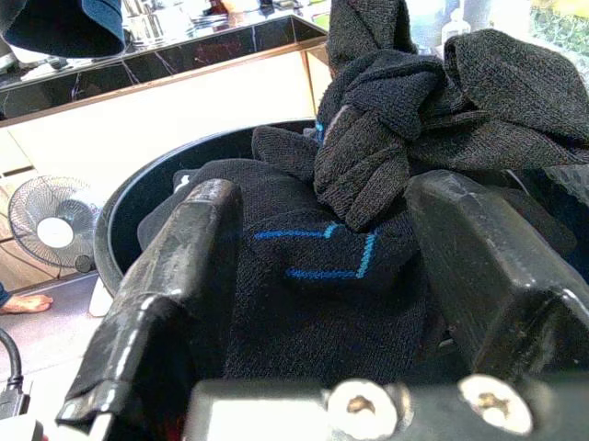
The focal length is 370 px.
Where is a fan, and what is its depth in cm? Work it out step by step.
Pixel: (53, 211)
Endpoints: (46, 262), (60, 177)
Apparent span = √((60 - 46)² + (262 - 177)²) = 86 px
Physical span ≈ 23.1 cm
Distance from the camera = focal length × physical span / apparent span = 370 × 23.1 / 86 = 99.4 cm
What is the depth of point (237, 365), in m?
0.11
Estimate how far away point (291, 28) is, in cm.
91.7
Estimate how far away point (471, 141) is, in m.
0.13
